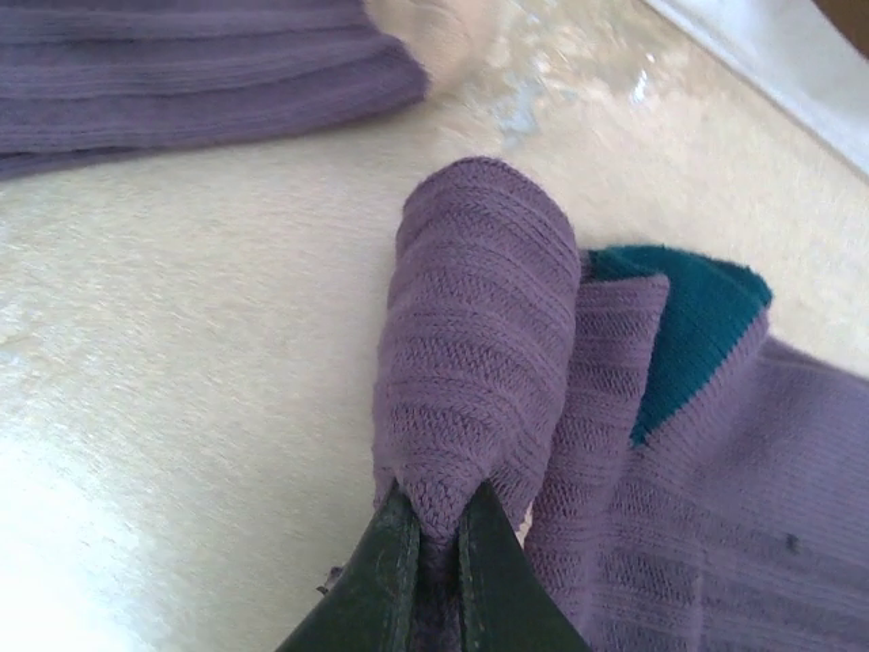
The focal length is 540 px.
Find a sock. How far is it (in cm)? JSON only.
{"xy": [478, 333], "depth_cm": 8.7}
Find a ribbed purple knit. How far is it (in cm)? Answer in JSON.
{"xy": [103, 80], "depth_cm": 11.1}
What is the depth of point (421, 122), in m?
0.140
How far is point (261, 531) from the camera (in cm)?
11.0
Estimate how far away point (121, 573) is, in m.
0.102
